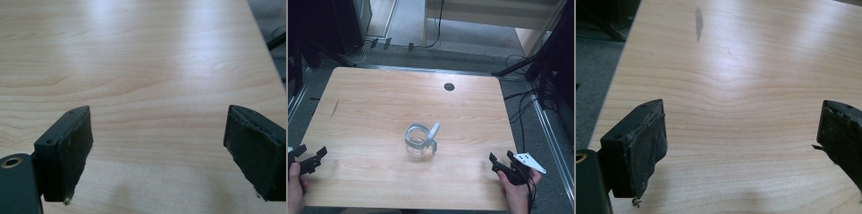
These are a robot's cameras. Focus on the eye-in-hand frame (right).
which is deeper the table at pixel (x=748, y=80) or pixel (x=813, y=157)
The table at pixel (x=748, y=80).

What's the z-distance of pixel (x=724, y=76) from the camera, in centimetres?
Approx. 18.5 centimetres.

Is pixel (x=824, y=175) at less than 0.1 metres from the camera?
Nope.

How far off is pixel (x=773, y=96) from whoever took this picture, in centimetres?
Approx. 18.2 centimetres.

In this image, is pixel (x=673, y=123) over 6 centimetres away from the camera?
Yep.

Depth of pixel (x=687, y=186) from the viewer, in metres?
Approx. 0.113 metres.

